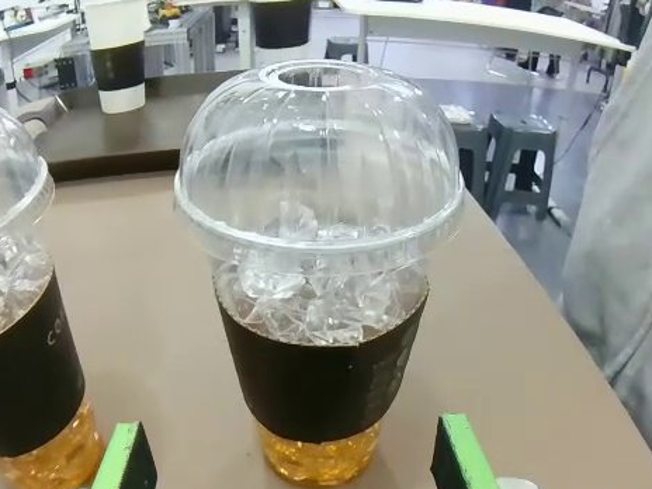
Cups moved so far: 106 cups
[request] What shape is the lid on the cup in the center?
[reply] It is dome-shaped, with a round opening at the top.
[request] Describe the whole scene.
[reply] Clear plastic cups with dark sleeves stand on a brownish tabletop, with green-tipped gripper fingers reaching in from the bottom edge. More cups stand farther back on a dark surface. Behind them is a busy indoor workspace with white tables and grey stools.
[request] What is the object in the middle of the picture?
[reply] A clear plastic cup with a lid
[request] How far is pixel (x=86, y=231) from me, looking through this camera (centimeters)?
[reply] 40.4
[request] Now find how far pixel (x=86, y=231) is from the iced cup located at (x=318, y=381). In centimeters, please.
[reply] 31.9
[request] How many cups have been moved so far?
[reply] So far, 106 cups have been moved.
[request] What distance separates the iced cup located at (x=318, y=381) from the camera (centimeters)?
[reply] 16.4
